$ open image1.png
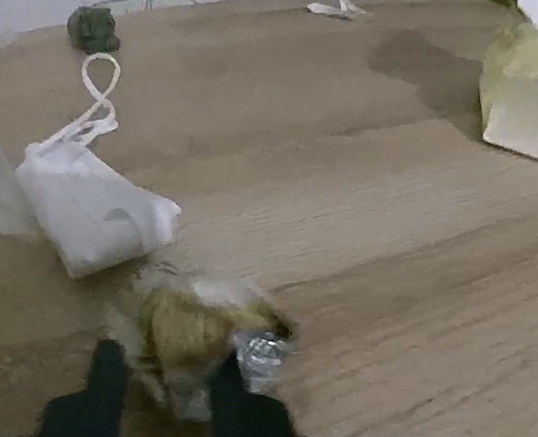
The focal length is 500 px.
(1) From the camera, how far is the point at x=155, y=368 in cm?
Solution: Around 11.6 cm
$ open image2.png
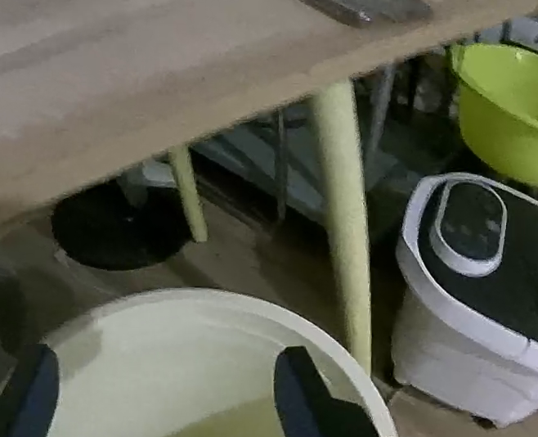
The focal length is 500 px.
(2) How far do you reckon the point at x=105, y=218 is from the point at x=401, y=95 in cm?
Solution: Around 104.6 cm
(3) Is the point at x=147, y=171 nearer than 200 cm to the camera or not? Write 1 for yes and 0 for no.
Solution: 1
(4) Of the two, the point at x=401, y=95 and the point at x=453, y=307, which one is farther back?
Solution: The point at x=401, y=95
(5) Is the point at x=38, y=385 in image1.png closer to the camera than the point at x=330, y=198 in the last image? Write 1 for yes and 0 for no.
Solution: 1
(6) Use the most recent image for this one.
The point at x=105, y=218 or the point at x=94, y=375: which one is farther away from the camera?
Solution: The point at x=105, y=218
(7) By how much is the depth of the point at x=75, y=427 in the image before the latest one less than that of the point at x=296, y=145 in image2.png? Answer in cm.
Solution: 109.8 cm
